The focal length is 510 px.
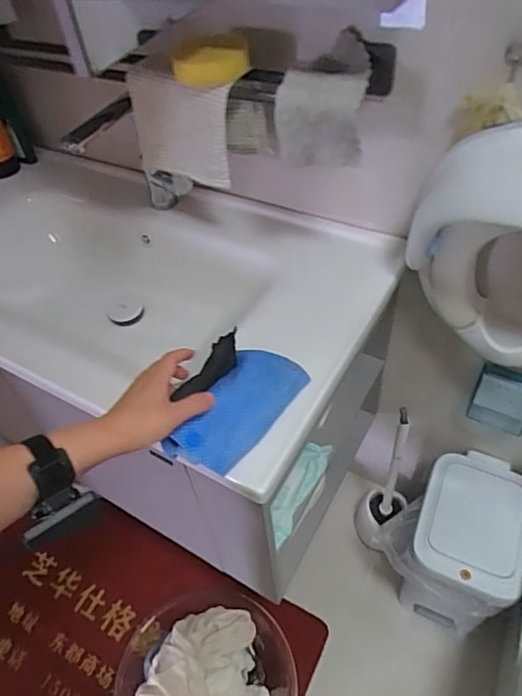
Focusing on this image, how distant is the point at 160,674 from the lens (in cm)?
95.1

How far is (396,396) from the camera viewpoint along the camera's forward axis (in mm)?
1082

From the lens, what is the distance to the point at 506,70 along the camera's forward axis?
577 mm

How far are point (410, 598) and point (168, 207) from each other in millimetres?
933

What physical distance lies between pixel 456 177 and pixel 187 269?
46.5cm

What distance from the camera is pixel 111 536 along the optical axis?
121.7 cm

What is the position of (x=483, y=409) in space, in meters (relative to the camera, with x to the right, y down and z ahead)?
(0.396, 0.108, 0.931)

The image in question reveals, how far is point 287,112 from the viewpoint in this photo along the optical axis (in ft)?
2.038

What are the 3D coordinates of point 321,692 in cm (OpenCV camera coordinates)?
(12.9, 74.6, 112.9)

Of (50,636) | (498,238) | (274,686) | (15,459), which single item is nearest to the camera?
(15,459)

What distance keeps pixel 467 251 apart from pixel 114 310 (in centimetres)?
59.4

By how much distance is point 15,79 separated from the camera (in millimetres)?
836

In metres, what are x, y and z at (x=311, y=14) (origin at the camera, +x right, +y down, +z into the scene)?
(0.054, -0.360, 0.549)

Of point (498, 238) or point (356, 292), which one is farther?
point (356, 292)

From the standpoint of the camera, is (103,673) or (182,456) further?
(103,673)

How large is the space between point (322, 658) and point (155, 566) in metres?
0.425

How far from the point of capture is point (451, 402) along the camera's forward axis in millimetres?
1038

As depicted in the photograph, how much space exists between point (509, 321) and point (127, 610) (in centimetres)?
100.5

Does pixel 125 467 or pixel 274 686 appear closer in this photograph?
pixel 125 467

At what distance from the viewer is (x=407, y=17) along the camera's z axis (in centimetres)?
63.7

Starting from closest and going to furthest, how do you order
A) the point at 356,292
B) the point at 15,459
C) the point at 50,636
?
1. the point at 15,459
2. the point at 356,292
3. the point at 50,636

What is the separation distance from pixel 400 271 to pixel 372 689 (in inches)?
36.15

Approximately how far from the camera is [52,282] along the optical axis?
0.958 m
